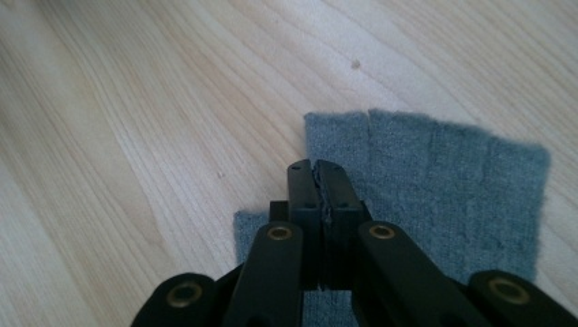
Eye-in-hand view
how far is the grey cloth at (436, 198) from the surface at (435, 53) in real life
roughly 6.7 cm
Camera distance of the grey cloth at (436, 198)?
roughly 9.6 cm
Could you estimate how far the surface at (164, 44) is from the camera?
roughly 13.7 cm
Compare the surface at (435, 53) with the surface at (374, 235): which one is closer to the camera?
the surface at (374, 235)
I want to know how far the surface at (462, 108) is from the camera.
roughly 12.1 cm
